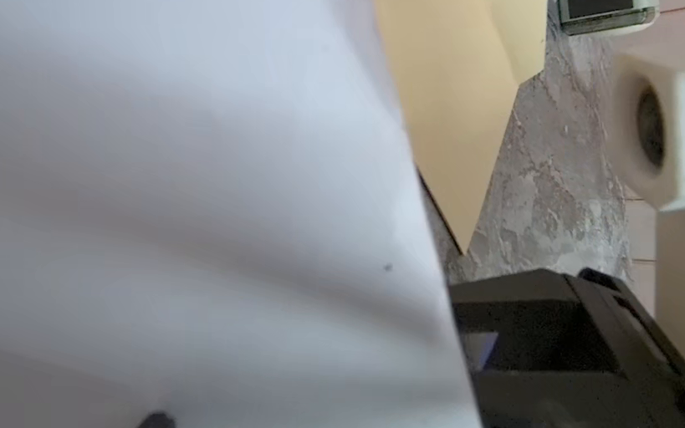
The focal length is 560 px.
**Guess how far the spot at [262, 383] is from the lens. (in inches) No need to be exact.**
4

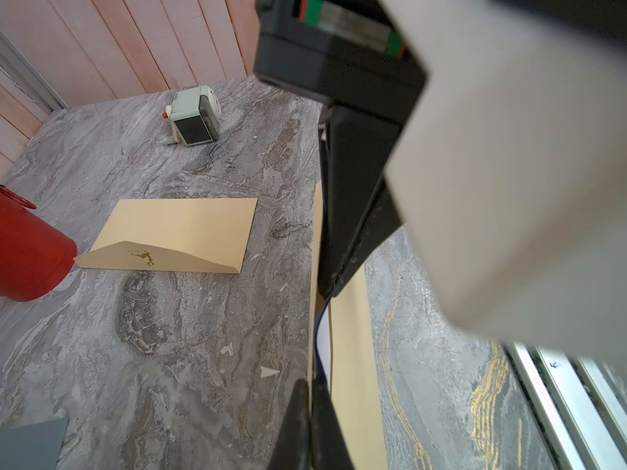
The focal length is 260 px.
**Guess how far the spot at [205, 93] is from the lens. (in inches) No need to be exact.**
17

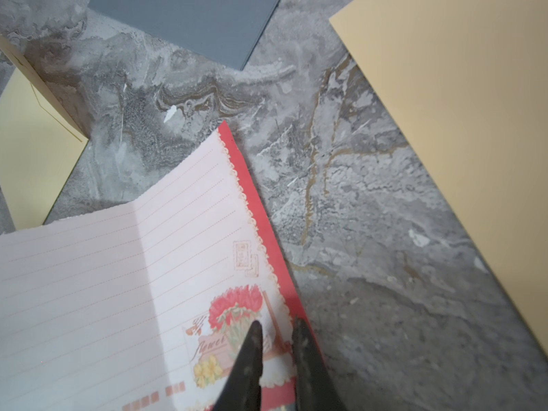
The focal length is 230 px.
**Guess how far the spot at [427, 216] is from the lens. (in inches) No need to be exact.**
3

